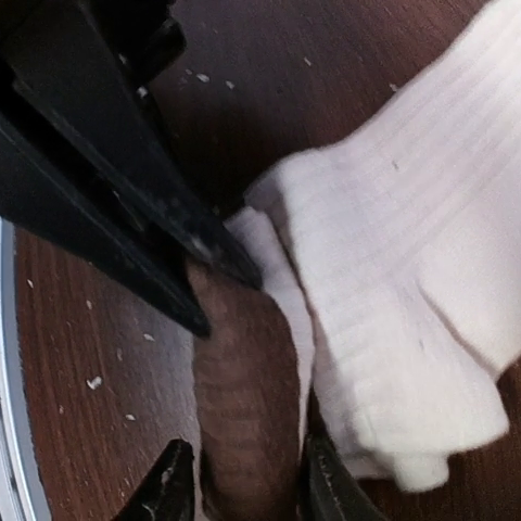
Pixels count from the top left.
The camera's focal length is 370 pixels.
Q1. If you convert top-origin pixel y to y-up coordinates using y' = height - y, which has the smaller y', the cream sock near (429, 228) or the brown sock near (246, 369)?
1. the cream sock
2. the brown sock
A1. 2

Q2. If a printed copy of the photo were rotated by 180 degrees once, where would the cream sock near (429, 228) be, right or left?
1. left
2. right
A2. 1

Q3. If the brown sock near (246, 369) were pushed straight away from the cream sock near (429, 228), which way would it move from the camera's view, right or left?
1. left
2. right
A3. 1

